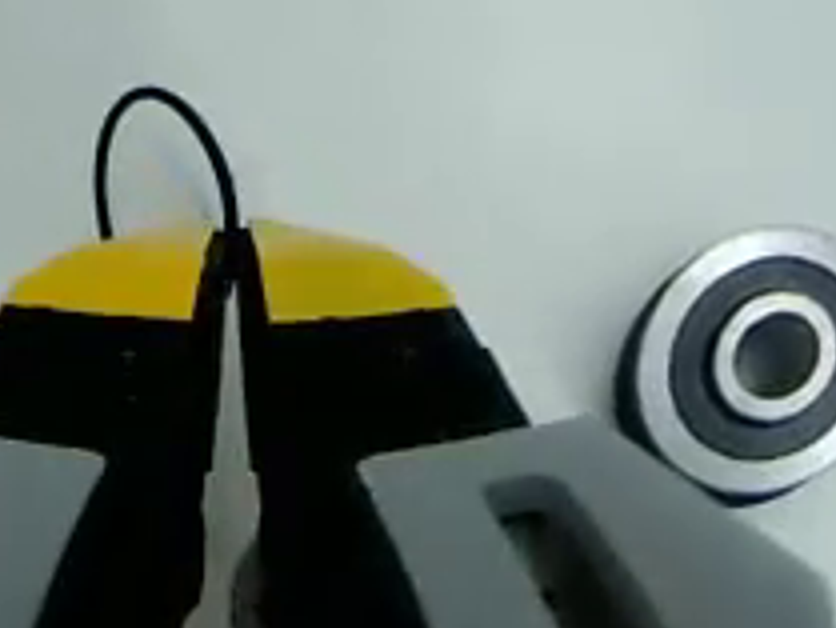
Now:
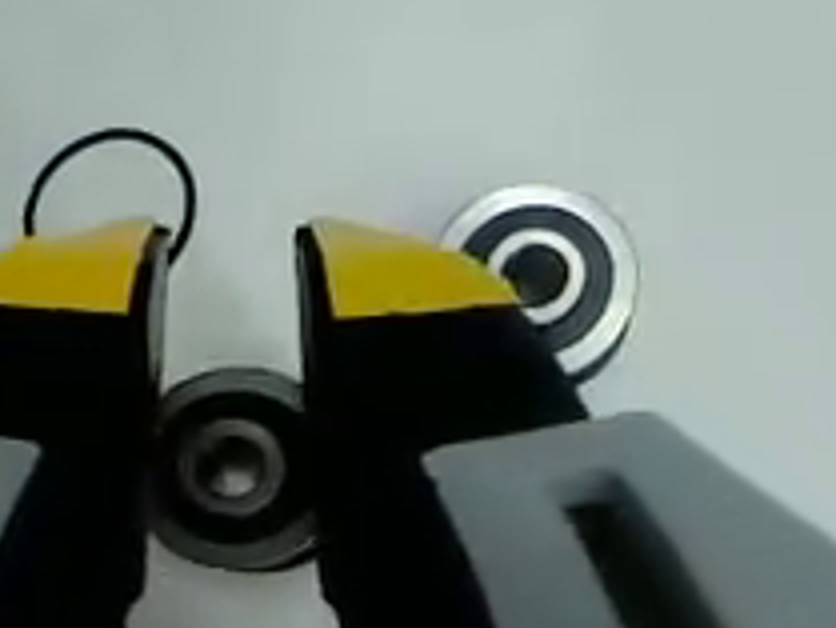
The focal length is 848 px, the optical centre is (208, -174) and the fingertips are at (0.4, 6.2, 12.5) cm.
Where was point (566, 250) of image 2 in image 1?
[817, 318]
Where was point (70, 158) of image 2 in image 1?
[115, 128]
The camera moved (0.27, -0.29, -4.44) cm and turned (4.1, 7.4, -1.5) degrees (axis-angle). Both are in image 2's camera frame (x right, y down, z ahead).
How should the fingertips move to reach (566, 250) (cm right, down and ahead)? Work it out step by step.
In image 1: (817, 318)
Lens distortion: too large to triangulate
Depth ≈ 13.4 cm
Right of the camera ≈ 6.7 cm
Down from the camera ≈ 7.9 cm
From the fingertips = (right, down, depth) − fingertips = (6.7, 7.9, 13.4) − (0.4, 6.2, 12.5) = (6.3, 1.7, 0.9) cm
Would the fingertips close on that exact spot? no
